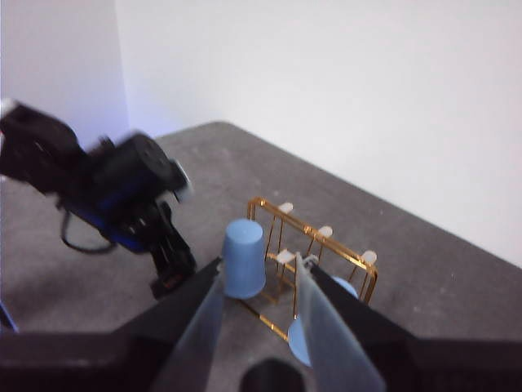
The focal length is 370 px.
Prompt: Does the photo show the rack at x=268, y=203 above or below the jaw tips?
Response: Above.

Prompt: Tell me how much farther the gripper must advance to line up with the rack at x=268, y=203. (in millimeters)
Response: About 422mm.

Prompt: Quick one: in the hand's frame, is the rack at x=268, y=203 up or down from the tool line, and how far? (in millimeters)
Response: 151mm down.

